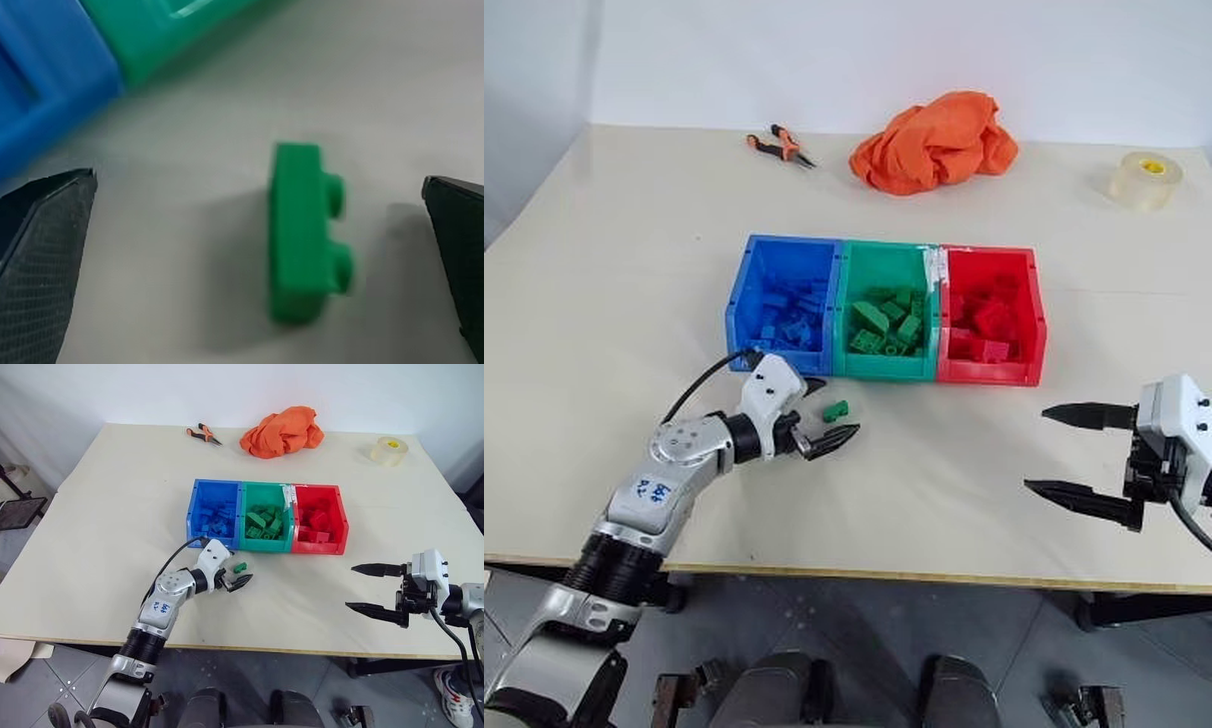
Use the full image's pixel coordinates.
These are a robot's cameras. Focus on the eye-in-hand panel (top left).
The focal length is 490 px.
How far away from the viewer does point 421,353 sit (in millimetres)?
90

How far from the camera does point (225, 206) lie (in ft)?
0.35

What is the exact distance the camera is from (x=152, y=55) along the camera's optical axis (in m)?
0.10

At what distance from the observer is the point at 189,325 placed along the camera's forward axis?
93mm

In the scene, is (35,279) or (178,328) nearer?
(35,279)

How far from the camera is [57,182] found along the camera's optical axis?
0.276 feet

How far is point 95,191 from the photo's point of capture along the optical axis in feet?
0.35

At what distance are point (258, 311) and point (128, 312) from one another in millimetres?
25

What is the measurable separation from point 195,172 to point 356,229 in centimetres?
3.8

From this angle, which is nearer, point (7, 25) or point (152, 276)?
point (7, 25)

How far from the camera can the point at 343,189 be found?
0.333 feet

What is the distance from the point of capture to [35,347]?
69 millimetres

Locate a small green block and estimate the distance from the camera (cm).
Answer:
(308, 234), 8.9 cm

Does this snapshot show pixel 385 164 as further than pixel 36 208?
Yes

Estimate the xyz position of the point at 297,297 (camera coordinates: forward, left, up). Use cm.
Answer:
(8.5, -0.9, -2.0)

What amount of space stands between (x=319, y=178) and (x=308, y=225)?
0.036 feet

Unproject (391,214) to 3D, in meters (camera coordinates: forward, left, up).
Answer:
(0.107, -0.032, -0.007)

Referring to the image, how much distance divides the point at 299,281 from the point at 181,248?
29 mm
